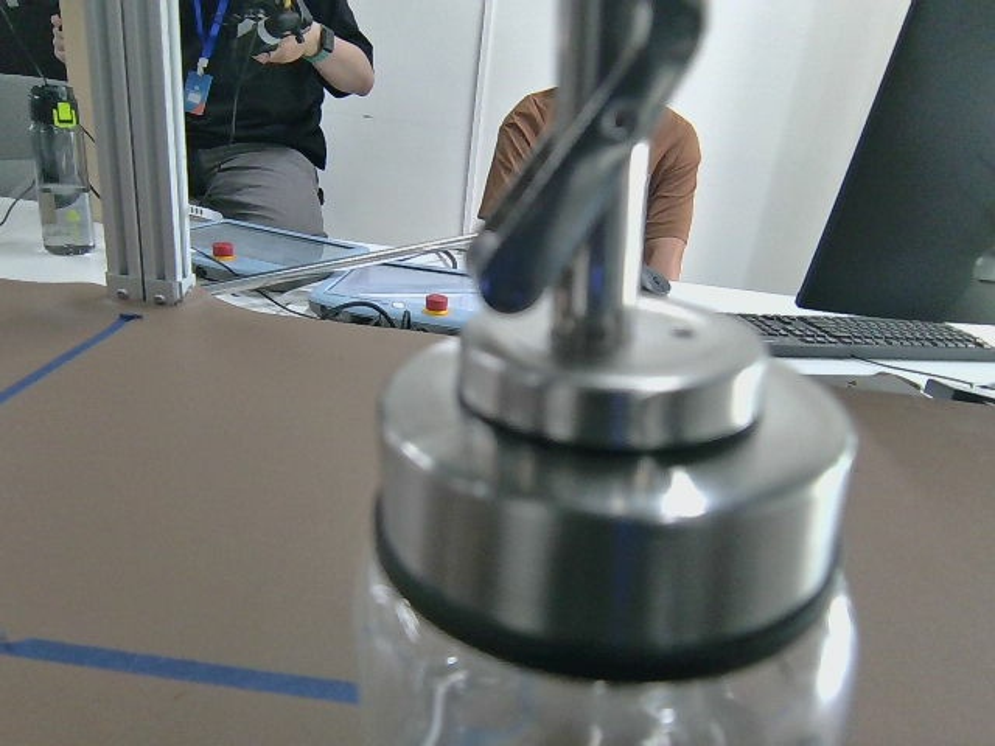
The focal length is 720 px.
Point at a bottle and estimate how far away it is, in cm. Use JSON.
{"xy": [59, 182], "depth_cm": 103.8}
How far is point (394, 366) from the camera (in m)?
0.580
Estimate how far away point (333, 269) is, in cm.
102.3
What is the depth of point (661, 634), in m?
0.185
